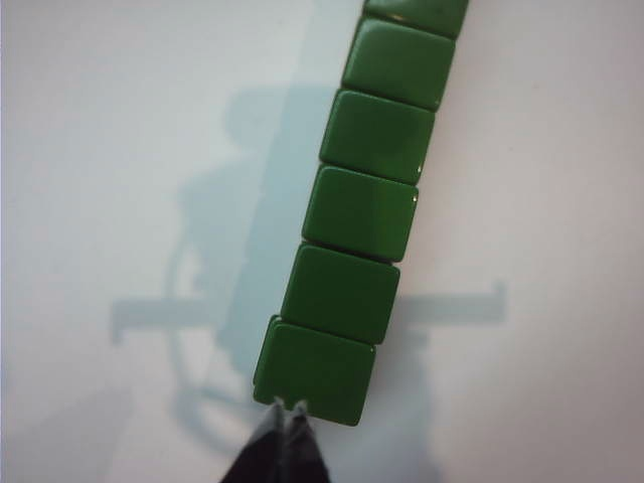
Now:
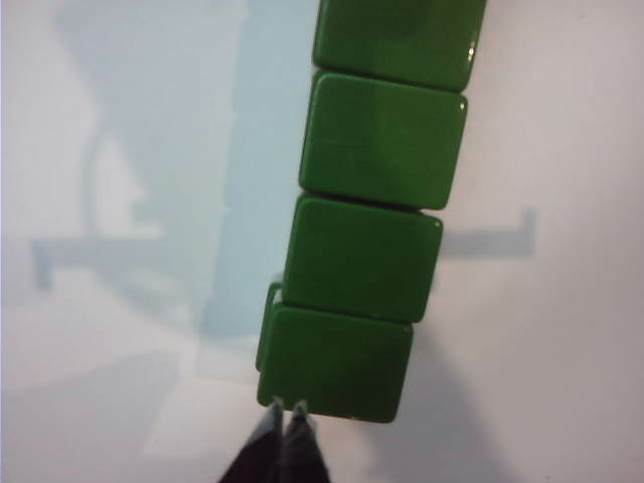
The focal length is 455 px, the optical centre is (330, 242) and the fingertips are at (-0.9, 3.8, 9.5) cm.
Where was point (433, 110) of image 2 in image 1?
[396, 194]
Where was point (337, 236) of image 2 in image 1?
[325, 274]
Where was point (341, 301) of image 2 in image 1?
[324, 322]
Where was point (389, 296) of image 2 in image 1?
[360, 321]
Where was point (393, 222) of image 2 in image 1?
[366, 267]
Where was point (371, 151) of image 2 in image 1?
[354, 217]
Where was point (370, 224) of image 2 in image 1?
[350, 267]
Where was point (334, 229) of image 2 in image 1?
[324, 268]
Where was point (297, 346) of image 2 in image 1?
[289, 355]
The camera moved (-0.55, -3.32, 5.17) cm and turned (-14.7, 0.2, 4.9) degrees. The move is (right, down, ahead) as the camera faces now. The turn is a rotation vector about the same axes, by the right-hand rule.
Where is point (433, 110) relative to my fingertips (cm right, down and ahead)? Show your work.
In image 1: (396, 194)
Lens distortion: small
Corrected for the turn = (396, 194) rotated by (14.7, -0.2, -4.9) degrees = (389, 64)
Disparity in y = 64 − 110 = -46 px
Pixels from centre = 64 − 242 = -178 px
Depth = (focal length × move down − pixels from centre × move ahead) ÷ disparity = (455 × (-3.32) − (-178) × 5.17) ÷ (-46) = (-1510.6 − (-920.26)) ÷ (-46) = -590.34 ÷ (-46) = 12.8 cm
Right of the camera = (x − centre x) × depth ÷ focal length = (433 − 330) × 12.8 ÷ 455 = 2.9 cm
Down from the camera = (y − centre y) × depth ÷ focal length = (110 − 242) × 12.8 ÷ 455 = -3.7 cm
Offset = (right, down, depth) − fingertips = (2.9, -3.7, 12.8) − (-0.9, 3.8, 9.5) = (3.8, -7.5, 3.3) cm
If I closed now, would that point be between the fingertips? no
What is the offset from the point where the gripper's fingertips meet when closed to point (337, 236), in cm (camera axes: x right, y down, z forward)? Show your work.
In image 1: (325, 274)
Lens distortion: small
Corrected for the turn = (325, 274) rotated by (14.7, -0.2, -4.9) degrees = (321, 157)
Disparity in y = 157 − 236 = -79 px
Pixels from centre = 157 − 242 = -85 px
Depth = (focal length × move down − pixels from centre × move ahead) ÷ disparity = (455 × (-3.32) − (-85) × 5.17) ÷ (-79) = (-1510.6 − (-439.45)) ÷ (-79) = -1071.15 ÷ (-79) = 13.6 cm
Right of the camera = (x − centre x) × depth ÷ focal length = (337 − 330) × 13.6 ÷ 455 = 0.2 cm
Down from the camera = (y − centre y) × depth ÷ focal length = (236 − 242) × 13.6 ÷ 455 = -0.2 cm
Offset = (right, down, depth) − fingertips = (0.2, -0.2, 13.6) − (-0.9, 3.8, 9.5) = (1.1, -4.0, 4.1) cm
If I closed now, would that point be between the fingertips? no
